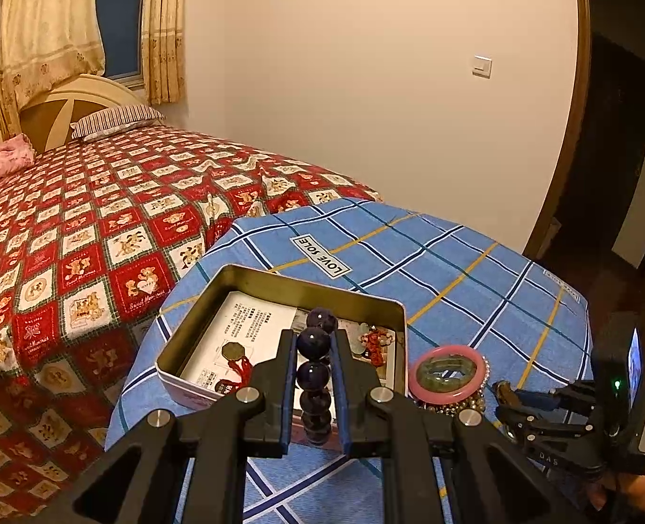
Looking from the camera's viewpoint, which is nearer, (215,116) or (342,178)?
(342,178)

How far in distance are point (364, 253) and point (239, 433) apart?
1.275ft

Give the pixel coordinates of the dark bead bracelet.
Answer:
(316,380)

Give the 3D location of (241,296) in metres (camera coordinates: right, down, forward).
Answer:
(-0.093, 0.039, 0.325)

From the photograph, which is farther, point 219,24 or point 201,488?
point 219,24

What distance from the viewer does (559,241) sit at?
1564 millimetres

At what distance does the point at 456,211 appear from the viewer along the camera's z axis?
1.339 meters

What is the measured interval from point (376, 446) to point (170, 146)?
1199 millimetres

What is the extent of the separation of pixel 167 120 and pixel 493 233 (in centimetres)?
237.1

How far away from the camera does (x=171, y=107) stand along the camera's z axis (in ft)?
6.051

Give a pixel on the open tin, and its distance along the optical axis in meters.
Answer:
[294, 288], 0.307 meters

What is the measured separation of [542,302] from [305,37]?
1.867 meters

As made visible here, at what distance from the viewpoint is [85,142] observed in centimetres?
121.4

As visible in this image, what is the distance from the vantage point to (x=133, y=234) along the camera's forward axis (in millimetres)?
423

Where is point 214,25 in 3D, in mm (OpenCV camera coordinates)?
(-866, -1957, 1685)

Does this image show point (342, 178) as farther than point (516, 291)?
Yes

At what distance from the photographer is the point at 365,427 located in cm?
6.6

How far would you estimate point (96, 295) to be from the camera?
31.6 cm

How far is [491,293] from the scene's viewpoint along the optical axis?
37.6cm
